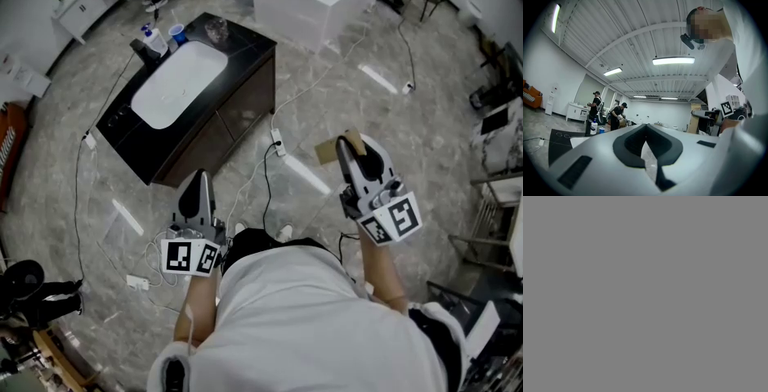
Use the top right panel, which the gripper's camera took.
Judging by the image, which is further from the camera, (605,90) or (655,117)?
(655,117)

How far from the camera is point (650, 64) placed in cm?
198.7

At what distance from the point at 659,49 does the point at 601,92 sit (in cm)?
411.5

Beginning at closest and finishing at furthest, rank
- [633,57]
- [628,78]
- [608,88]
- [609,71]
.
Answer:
1. [633,57]
2. [609,71]
3. [628,78]
4. [608,88]

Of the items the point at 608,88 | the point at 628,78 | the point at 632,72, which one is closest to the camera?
the point at 632,72

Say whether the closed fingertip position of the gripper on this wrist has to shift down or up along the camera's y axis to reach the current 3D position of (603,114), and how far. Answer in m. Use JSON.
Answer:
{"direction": "down", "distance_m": 1.251}

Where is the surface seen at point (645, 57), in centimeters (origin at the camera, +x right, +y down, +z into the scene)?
(0.5, -134.2, 174.5)

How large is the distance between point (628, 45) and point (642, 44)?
45.4 centimetres

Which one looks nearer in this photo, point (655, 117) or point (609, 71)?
point (609, 71)

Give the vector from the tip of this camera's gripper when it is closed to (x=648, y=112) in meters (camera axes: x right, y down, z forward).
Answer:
(0.206, 1.256, 4.844)

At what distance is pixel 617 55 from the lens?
1712 millimetres

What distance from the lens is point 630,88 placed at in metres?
4.34

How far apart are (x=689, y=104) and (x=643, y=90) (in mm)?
4003

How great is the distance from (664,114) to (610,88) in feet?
15.67

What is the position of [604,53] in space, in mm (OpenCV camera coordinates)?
(-1549, -1646, 1591)

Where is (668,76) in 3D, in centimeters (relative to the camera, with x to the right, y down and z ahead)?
(100.1, -91.2, 237.5)

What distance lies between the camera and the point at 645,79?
273.2cm

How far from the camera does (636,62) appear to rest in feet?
6.61

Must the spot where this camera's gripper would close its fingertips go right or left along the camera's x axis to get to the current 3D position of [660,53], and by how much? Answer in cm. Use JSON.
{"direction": "right", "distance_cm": 44.5}

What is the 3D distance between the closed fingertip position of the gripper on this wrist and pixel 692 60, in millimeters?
1917

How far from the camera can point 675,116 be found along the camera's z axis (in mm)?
4230

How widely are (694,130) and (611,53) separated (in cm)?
265.8

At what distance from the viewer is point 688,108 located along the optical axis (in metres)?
4.07

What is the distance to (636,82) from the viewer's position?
3459 mm

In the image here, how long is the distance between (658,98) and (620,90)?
10.787 ft

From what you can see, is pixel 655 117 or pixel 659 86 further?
pixel 655 117

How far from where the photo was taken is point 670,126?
161.71 inches
